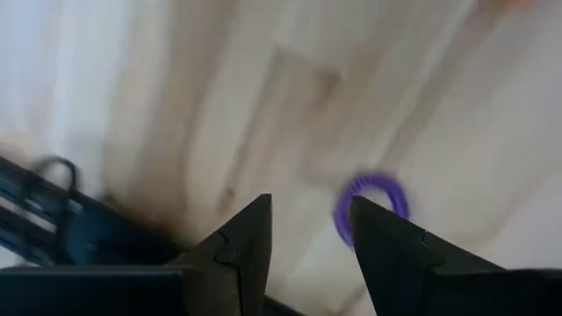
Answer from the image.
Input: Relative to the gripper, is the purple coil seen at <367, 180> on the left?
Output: No.
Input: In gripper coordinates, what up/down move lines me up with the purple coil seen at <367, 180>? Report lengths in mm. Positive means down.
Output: 21
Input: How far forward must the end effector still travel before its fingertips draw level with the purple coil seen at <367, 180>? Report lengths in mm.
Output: 74
